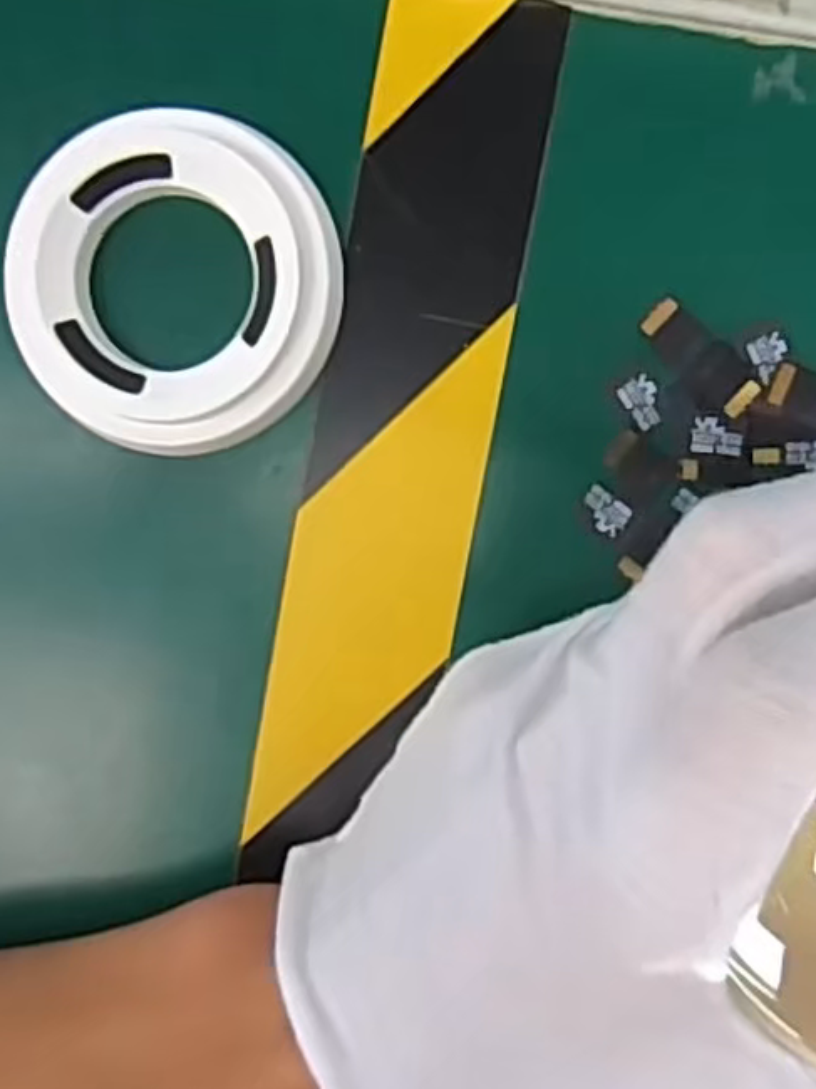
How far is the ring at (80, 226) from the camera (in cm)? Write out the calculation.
Edges: (172, 106), (172, 457)
Real size ≈ 7.6 cm
Size in pixels = 457 − 106 = 351 px
Focal length ≈ 1090 px
Distance = focal length × real size ÷ size in pixels = 1090 × 7.6 ÷ 351 = 23.6 cm
